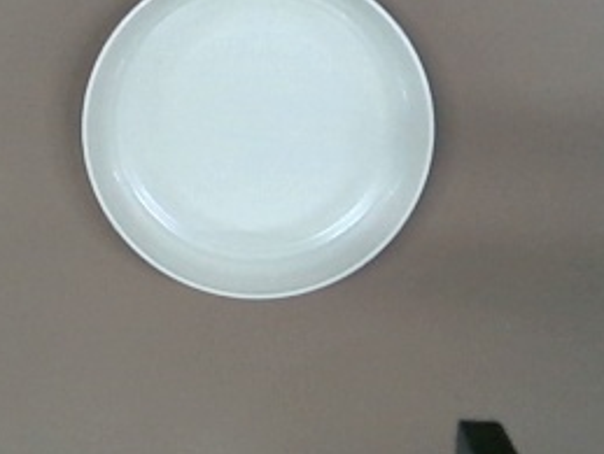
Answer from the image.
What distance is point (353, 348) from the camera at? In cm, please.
It's about 58.2 cm away.

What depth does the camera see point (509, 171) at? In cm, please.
It's about 54.6 cm away.

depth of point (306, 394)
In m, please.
Roughly 0.593 m from the viewpoint.

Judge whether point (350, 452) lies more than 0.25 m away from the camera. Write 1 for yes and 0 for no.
1

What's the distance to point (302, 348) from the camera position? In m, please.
Roughly 0.581 m from the viewpoint.

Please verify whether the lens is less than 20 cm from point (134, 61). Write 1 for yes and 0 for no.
0

